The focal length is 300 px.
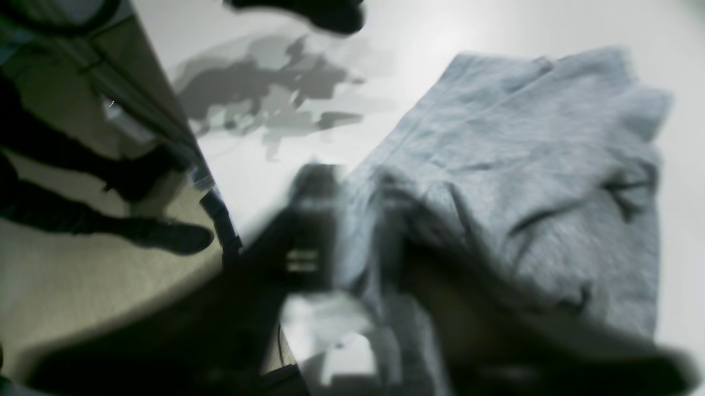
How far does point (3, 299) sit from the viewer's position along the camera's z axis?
1129mm

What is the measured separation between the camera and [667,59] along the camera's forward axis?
1.153ft

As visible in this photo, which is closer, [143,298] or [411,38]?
[411,38]

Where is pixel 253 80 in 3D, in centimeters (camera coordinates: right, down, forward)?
(-13.2, -15.6, 40.1)

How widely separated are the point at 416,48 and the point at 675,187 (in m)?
0.317

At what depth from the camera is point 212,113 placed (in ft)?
1.264

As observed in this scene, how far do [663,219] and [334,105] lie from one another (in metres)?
0.356

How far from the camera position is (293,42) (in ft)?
1.384

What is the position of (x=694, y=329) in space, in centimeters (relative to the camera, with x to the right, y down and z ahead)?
(28.4, 10.9, 24.3)

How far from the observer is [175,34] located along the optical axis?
1.483ft

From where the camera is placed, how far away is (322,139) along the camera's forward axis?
1.160 ft

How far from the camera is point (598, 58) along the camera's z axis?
34.5cm

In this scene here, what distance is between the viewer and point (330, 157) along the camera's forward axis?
34.3 cm

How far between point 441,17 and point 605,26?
205 mm

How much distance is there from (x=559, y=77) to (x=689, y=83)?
15.1 cm

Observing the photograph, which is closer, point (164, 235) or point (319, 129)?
point (319, 129)

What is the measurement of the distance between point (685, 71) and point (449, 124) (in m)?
0.287

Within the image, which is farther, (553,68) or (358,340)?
(553,68)

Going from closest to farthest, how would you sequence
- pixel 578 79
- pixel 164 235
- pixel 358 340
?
pixel 358 340, pixel 578 79, pixel 164 235

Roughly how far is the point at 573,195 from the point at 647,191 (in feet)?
0.263

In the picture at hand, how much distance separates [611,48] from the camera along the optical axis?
35.6cm

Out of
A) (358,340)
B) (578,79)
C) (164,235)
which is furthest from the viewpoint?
(164,235)

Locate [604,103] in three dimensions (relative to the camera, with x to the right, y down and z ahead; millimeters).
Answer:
(273, -103, 324)
